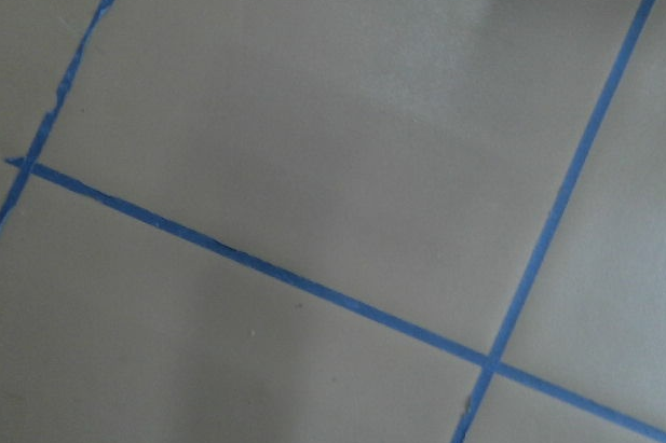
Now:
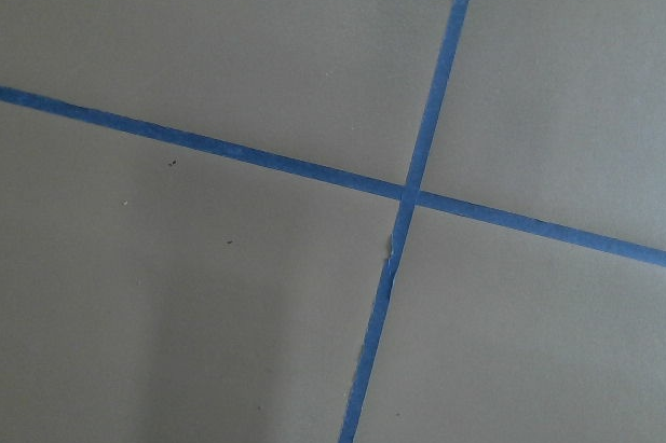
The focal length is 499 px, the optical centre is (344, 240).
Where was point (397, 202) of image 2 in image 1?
[479, 367]
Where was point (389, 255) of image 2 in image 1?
[466, 412]
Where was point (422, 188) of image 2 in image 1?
[502, 359]
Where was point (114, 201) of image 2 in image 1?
[244, 329]
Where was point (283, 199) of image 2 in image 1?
[385, 351]
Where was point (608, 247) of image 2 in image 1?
[645, 432]
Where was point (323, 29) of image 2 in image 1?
[440, 219]
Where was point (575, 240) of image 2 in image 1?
[619, 422]
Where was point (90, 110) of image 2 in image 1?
[238, 251]
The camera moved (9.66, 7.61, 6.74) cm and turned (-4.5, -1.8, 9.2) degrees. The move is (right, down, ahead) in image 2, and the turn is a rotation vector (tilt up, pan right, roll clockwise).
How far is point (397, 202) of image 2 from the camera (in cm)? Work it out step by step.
Same point in image 1: (479, 367)
Lens distortion: small
With the camera's turn undone = (479, 367) rotated by (4.5, 1.8, -9.2) degrees = (509, 303)
Disparity in x = 509 − 397 = 112 px
Pixels from centre = 509 − 344 = 165 px
Depth = (focal length × move right − pixels from centre × move ahead) ÷ disparity = (499 × 9.66 − 165 × 6.74) ÷ 112 = (4820.34 − 1112.1) ÷ 112 = 3708.24 ÷ 112 = 33.1 cm
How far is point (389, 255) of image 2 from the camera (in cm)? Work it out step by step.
Same point in image 1: (466, 412)
Lens distortion: small
With the camera's turn undone = (466, 412) rotated by (4.5, 1.8, -9.2) degrees = (502, 348)
Disparity in x = 502 − 389 = 113 px
Pixels from centre = 502 − 344 = 158 px
Depth = (focal length × move right − pixels from centre × move ahead) ÷ disparity = (499 × 9.66 − 158 × 6.74) ÷ 113 = (4820.34 − 1064.92) ÷ 113 = 3755.42 ÷ 113 = 33.2 cm
